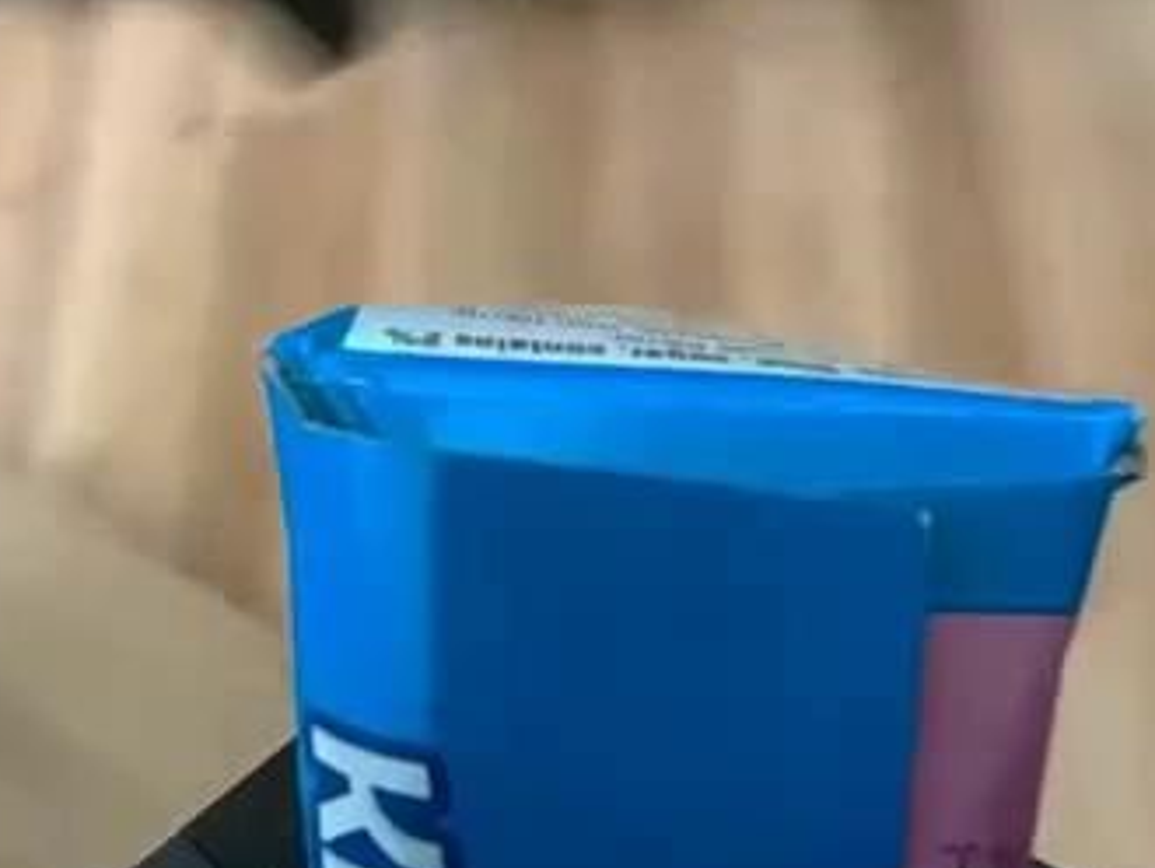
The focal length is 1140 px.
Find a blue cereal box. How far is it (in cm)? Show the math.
Position in the image: (694, 558)
Edge pixels: (302, 740), (1044, 740)
Size in pixels = 1044 − 302 = 742 px
True size ≈ 3.7 cm
Distance = focal length × true size / size in pixels = 1140 × 3.7 / 742 = 5.7 cm
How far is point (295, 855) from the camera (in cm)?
7.1
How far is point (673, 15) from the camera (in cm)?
44.8
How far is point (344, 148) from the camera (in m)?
0.443
